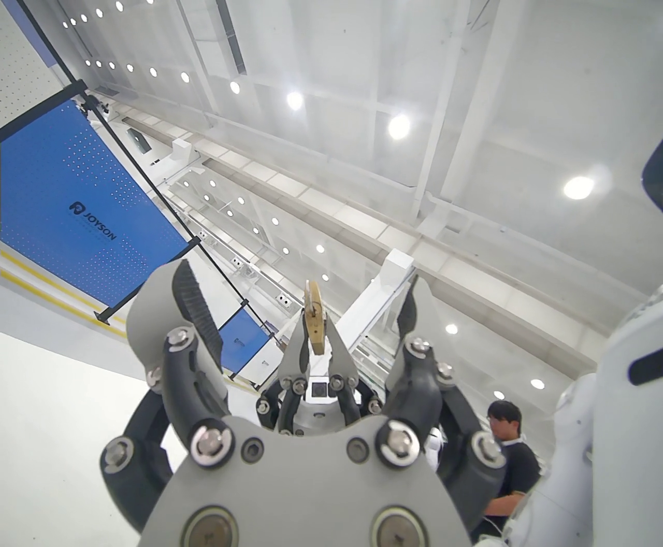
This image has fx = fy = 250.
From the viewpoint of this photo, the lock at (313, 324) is 17 centimetres away.
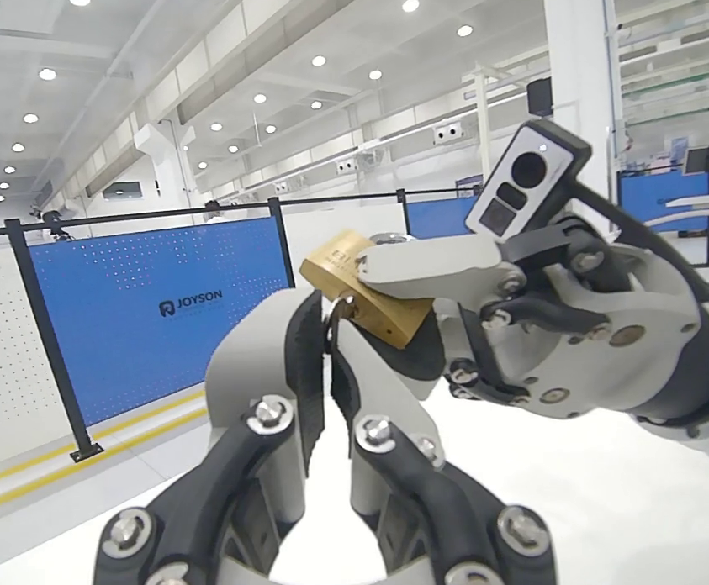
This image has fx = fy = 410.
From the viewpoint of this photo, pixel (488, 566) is 6 centimetres away.
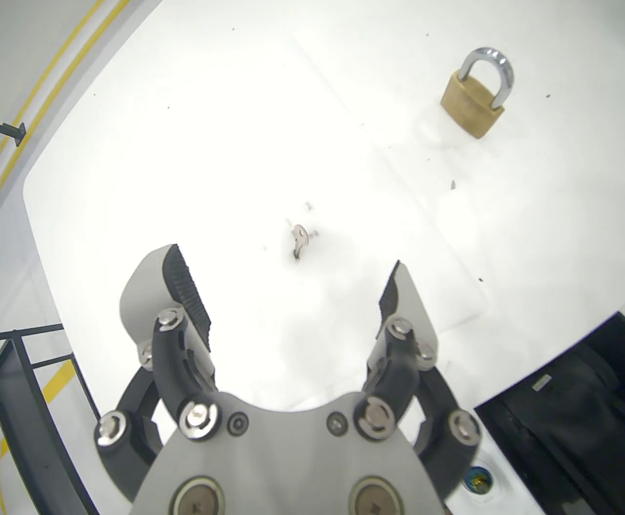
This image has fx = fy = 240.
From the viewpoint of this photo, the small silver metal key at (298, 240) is 21 centimetres away.
